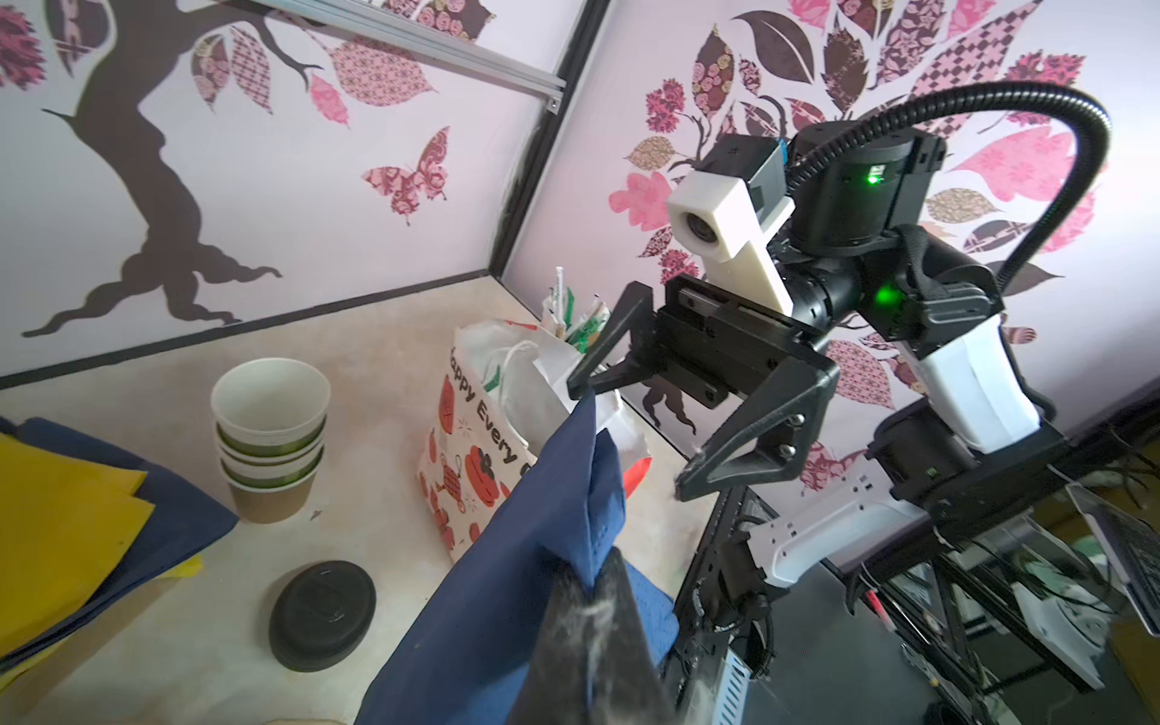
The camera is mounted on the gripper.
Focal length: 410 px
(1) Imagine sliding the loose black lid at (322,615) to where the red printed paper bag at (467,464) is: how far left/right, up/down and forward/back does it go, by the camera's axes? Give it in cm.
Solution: 13.4 centimetres to the right, then 13.1 centimetres up, then 2.2 centimetres forward
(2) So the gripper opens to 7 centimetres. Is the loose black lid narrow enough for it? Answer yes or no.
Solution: No
